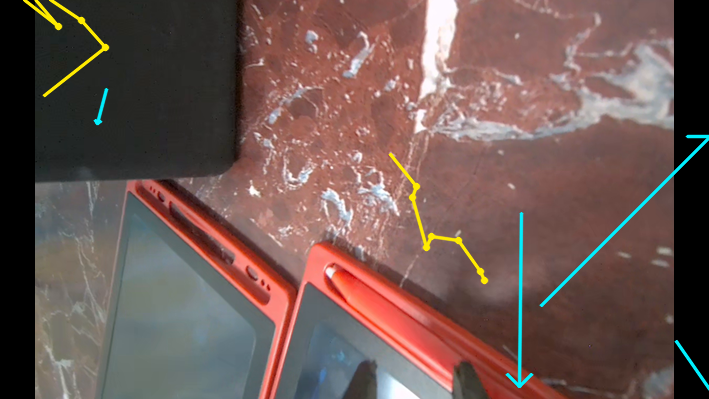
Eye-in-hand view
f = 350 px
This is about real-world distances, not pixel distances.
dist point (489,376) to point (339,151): 85 mm.
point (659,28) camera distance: 70 mm.
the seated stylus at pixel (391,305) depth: 118 mm.
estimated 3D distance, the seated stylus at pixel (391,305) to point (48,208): 336 mm.
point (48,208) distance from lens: 334 mm.
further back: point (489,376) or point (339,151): Point (339,151).
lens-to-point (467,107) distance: 101 mm.
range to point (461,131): 103 mm.
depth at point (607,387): 82 mm.
